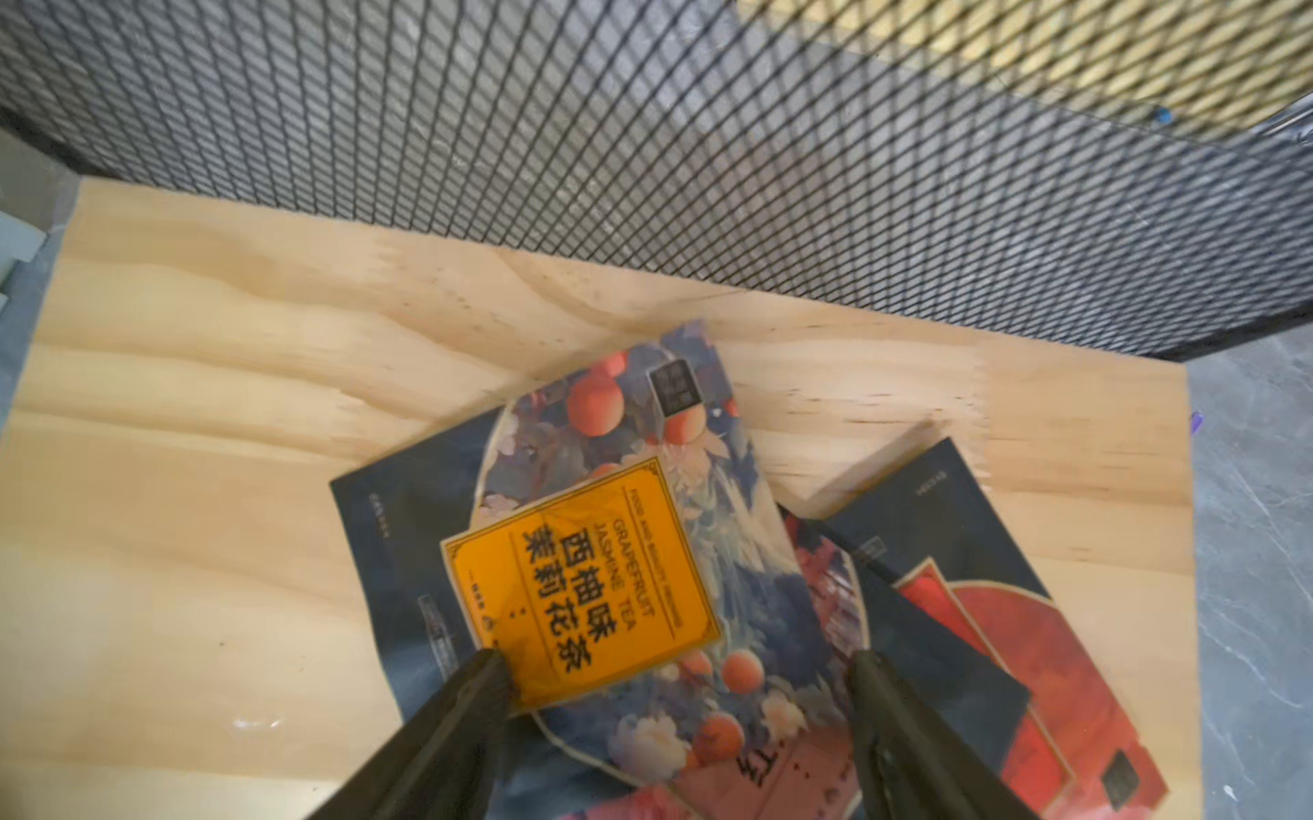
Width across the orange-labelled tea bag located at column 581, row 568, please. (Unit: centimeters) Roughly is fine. 9 cm
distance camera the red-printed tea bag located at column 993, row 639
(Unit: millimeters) 106 mm
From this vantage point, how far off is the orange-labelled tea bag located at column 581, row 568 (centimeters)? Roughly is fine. 10 cm
